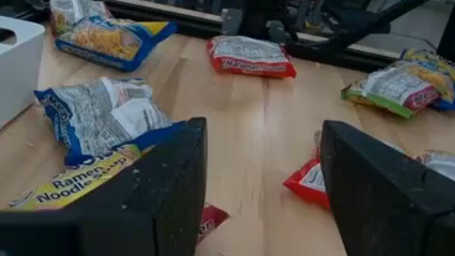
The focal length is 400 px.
If the yellow-blue wrapper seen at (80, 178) were reflected across the gripper in the camera view, which side of the gripper would it end up on, left or right?
right
I want a half-size crop that excludes the yellow-blue wrapper. Which half do I discard, left or right?
left
